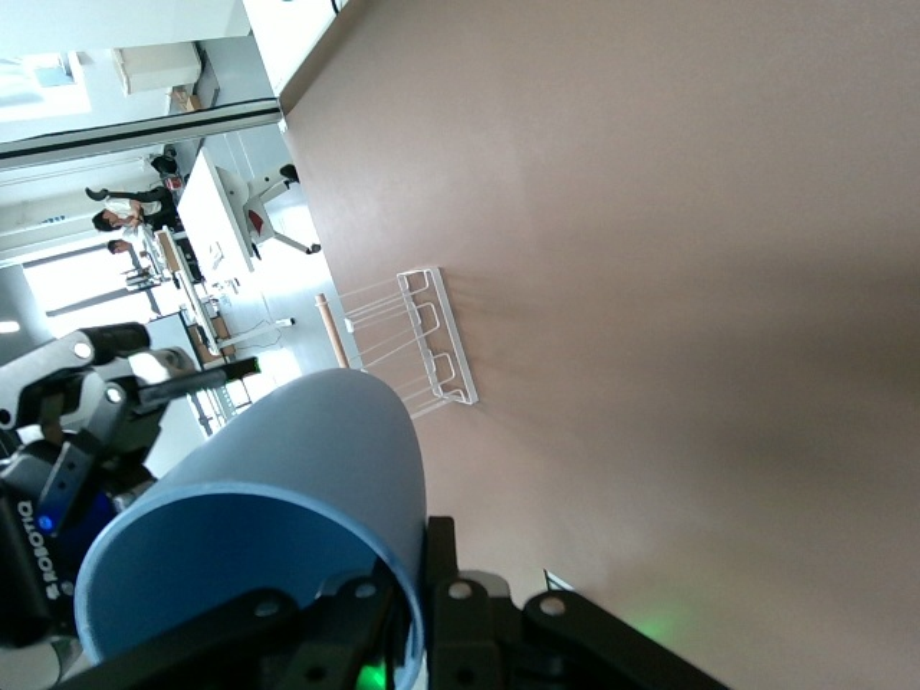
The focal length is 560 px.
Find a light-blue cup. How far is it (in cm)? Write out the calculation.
Position in the image: (305, 492)
Edges: (130, 508), (423, 532)
Span in the image = sqrt((423 - 130)**2 + (532 - 508)**2) = 294 px
Physical span ~ 6.6 cm
Distance = focal length * physical span / span in the image = 560 * 6.6 / 294 = 12.6 cm
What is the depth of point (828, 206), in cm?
36.8
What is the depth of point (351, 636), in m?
0.10
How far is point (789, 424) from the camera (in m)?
0.45
